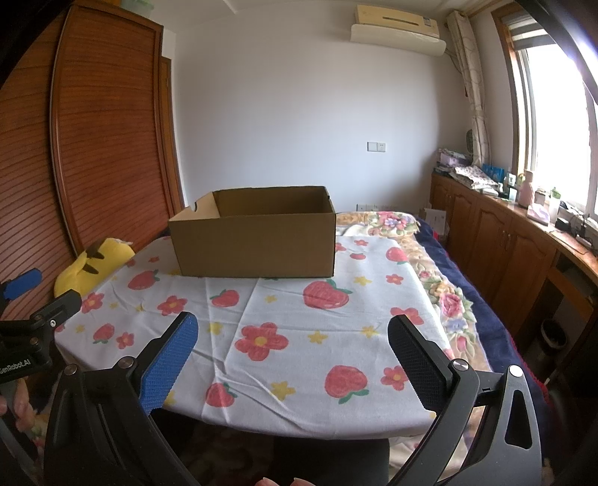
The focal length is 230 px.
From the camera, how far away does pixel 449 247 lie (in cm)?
163.0

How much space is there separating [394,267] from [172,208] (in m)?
1.29

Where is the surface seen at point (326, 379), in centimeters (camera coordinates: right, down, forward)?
(3.8, 15.0, 23.2)

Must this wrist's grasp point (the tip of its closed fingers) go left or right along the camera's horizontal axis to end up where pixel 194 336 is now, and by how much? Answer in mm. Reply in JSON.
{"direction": "left", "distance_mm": 49}

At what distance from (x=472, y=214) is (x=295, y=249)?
1580 mm

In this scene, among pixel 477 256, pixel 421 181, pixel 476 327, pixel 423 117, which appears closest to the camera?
pixel 476 327

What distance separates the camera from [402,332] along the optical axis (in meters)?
0.09

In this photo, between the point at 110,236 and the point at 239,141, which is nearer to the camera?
the point at 110,236

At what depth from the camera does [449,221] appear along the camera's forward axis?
1.63 meters

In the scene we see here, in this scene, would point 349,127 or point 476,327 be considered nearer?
point 476,327

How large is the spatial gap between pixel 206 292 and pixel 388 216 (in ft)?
4.02

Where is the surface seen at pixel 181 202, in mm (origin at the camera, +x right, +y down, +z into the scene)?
(-1185, -486, 2202)

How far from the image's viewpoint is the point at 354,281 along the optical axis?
1.327 ft

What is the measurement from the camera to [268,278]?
1.396 ft

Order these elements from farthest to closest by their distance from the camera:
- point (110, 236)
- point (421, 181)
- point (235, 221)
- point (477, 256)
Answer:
point (421, 181), point (477, 256), point (110, 236), point (235, 221)

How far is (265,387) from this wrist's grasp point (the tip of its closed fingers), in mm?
157

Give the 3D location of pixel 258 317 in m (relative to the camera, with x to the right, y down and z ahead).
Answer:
(-0.052, 0.104, 0.331)

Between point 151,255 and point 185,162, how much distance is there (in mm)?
1967

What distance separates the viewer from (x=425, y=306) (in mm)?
326

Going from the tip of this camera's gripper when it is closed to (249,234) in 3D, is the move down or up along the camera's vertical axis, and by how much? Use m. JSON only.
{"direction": "up", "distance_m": 0.060}

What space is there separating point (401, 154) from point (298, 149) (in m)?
0.96

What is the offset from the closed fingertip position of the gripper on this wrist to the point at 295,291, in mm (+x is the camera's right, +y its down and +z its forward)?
(3, 37, 259)

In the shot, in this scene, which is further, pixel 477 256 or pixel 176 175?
pixel 176 175

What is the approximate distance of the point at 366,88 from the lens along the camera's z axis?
161.0 cm

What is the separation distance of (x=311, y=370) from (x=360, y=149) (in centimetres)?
203.2

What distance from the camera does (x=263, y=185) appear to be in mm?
2155

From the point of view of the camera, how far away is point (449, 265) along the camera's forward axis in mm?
882
